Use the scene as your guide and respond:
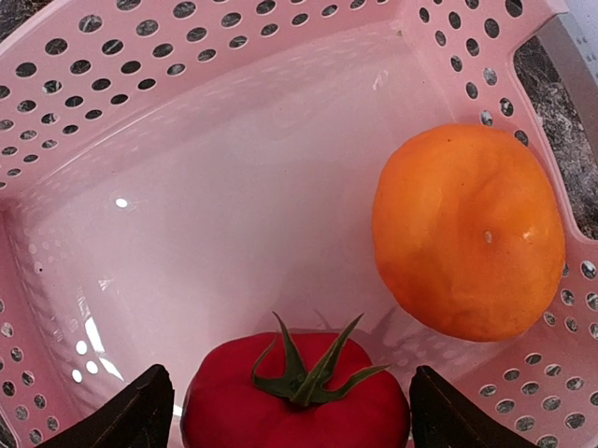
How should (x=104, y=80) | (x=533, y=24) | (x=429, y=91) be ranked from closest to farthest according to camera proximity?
1. (x=533, y=24)
2. (x=104, y=80)
3. (x=429, y=91)

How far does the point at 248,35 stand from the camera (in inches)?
4.95

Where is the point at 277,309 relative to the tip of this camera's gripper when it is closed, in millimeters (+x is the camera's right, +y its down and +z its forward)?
(-6, -14, 47)

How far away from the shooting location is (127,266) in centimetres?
14.2

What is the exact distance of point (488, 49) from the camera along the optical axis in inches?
3.82

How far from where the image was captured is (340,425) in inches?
2.85

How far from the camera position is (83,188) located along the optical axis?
0.468 feet

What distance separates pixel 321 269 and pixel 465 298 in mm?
65

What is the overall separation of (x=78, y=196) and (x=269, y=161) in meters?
0.102

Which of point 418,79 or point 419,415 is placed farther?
point 418,79

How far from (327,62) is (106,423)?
0.164m

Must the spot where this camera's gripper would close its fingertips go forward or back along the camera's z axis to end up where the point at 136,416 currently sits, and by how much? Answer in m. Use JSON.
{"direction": "back", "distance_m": 0.025}

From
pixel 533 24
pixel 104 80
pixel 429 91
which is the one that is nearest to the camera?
pixel 533 24

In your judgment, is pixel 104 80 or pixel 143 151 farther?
pixel 143 151

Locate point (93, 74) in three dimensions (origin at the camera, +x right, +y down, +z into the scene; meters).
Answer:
(-0.082, -0.063, 0.106)

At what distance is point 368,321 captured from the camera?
0.456 ft

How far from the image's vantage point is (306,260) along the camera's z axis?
140 mm

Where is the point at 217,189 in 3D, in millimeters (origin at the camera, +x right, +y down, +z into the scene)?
(-33, -16, 142)

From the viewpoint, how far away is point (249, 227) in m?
0.141

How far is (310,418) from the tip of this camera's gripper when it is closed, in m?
0.020

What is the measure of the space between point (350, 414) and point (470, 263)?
0.057 metres

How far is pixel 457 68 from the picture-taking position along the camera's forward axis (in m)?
0.121

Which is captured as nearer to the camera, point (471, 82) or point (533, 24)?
point (533, 24)

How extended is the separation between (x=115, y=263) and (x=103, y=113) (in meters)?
0.074

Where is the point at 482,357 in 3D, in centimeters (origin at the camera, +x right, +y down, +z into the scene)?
(9.9, 6.8, 13.5)

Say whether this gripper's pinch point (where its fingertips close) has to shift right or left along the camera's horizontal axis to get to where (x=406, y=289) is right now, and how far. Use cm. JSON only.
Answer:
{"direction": "right", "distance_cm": 3.9}

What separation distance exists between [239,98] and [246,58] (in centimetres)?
2.1
